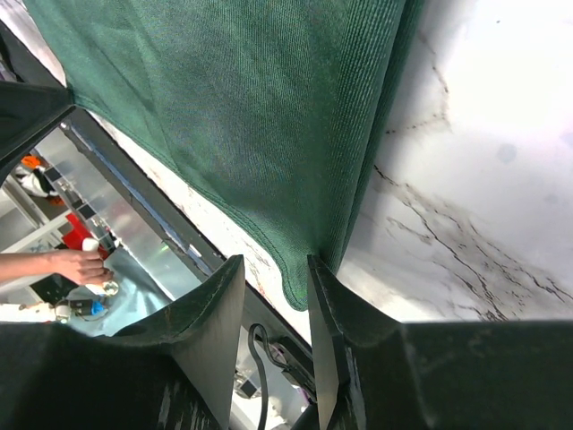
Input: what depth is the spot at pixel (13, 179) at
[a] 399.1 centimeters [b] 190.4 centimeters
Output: [b]
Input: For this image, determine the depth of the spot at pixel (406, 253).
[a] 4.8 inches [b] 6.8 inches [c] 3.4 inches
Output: [a]
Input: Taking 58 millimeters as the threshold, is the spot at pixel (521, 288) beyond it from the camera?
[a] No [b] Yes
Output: [b]
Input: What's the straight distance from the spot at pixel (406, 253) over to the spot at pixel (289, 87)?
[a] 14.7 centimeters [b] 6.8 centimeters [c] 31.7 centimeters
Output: [b]
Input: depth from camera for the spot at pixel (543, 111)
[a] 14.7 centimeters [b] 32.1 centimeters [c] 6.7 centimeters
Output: [c]
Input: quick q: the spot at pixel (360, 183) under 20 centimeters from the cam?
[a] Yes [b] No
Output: [a]
